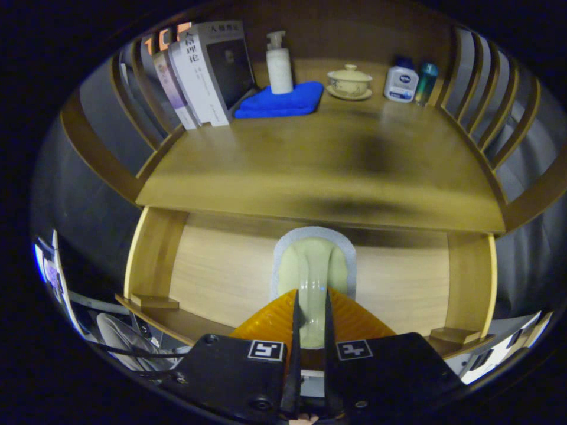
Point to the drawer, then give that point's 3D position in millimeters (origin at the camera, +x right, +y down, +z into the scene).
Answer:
(215, 277), at (-113, 116, 274)

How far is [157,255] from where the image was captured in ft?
0.853

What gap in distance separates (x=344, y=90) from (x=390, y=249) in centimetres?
32.5

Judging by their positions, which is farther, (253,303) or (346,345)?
(253,303)

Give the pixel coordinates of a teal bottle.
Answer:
[426, 81]

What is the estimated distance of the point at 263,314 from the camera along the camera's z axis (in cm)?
10.0

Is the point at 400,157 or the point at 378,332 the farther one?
the point at 400,157

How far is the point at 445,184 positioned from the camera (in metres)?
0.165

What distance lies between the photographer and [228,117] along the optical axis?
0.284m

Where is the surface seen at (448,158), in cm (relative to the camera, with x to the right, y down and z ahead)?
(23.1, -9.3, 18.4)

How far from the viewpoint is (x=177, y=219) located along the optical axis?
0.311 m

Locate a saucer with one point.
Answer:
(349, 97)

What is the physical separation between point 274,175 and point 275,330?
6.86 inches

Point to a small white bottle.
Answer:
(401, 81)

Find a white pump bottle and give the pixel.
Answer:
[279,65]

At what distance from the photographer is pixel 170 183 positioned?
239mm

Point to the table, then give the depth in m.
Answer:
(309,171), 0.204 m

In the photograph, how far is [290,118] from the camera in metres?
0.270

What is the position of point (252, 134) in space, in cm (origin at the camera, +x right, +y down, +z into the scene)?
(-5.1, -13.3, 26.0)

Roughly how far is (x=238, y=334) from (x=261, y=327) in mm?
14

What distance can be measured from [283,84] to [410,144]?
27.4cm

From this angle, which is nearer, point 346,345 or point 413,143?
point 346,345

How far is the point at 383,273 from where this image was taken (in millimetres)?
232
